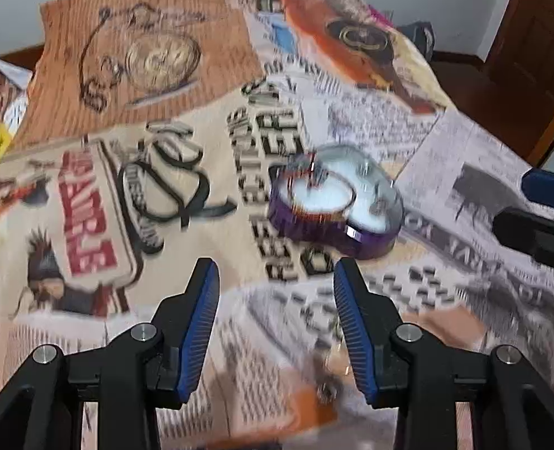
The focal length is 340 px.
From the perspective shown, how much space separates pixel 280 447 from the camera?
15.8cm

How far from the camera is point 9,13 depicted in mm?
903

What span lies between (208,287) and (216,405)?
0.363ft

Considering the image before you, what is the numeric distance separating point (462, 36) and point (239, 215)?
2.227 meters

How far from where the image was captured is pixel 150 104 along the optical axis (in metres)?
0.471

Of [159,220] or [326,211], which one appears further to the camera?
[159,220]

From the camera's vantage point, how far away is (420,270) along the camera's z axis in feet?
0.827

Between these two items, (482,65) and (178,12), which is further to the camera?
(482,65)

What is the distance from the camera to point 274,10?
0.667 metres

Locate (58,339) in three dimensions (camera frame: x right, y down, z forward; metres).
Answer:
(-0.143, 0.080, 0.185)

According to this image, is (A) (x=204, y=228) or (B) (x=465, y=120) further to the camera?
(B) (x=465, y=120)

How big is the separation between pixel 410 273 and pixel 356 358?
0.599 feet

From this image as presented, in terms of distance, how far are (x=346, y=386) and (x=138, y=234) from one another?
0.642 feet

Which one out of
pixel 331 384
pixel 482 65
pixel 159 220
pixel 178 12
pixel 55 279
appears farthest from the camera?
pixel 482 65

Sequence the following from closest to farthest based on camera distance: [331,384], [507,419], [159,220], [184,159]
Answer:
[507,419] → [331,384] → [159,220] → [184,159]

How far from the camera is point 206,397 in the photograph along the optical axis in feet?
0.597

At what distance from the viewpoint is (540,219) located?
0.369ft

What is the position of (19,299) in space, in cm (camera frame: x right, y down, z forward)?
(-19.0, 6.3, 20.0)

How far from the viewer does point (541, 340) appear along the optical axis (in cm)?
19.3

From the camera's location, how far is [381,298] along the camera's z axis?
9.9 centimetres

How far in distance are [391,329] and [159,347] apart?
0.195 ft

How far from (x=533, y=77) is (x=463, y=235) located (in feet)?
6.561

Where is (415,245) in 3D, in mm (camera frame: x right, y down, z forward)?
(114, 19, 266)
